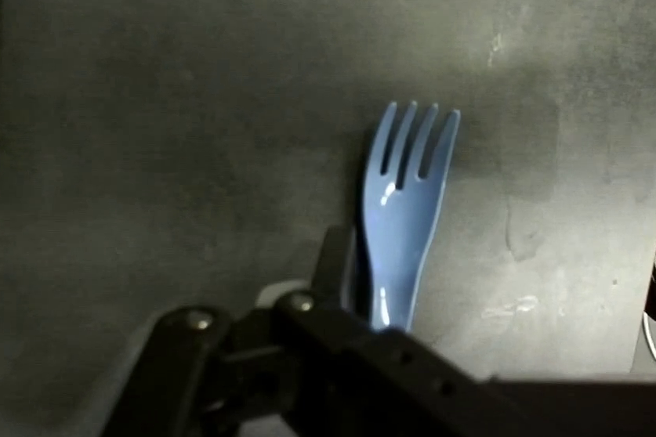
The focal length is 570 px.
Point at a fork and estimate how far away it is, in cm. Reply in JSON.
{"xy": [401, 214], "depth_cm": 18.8}
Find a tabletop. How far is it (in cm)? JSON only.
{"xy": [179, 66], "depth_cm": 16.1}
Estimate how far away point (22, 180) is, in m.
0.154
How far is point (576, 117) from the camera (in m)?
0.205
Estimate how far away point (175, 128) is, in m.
0.164
